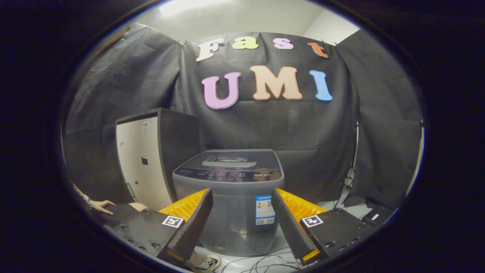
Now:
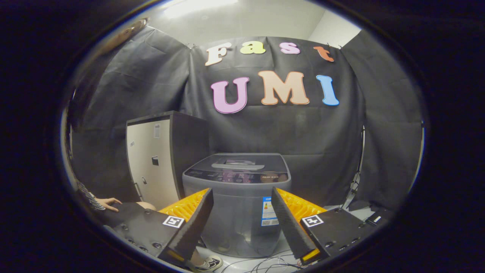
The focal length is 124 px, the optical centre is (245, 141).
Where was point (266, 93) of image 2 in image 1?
[258, 88]
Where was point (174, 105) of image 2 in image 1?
[164, 102]
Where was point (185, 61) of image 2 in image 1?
[176, 58]
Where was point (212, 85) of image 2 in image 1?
[203, 81]
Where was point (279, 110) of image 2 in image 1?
[271, 105]
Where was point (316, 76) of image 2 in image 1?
[310, 72]
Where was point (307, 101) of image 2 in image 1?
[299, 96]
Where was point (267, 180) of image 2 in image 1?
[260, 178]
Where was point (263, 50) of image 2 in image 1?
[256, 45]
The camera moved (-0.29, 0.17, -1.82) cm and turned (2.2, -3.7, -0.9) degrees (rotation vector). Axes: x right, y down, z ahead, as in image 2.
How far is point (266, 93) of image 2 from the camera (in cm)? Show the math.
Same point in image 1: (258, 88)
Lens distortion: too large to triangulate
Estimated depth ≈ 74.5 cm
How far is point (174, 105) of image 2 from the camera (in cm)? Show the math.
Same point in image 1: (164, 102)
Lens distortion: too large to triangulate
Estimated depth ≈ 82.2 cm
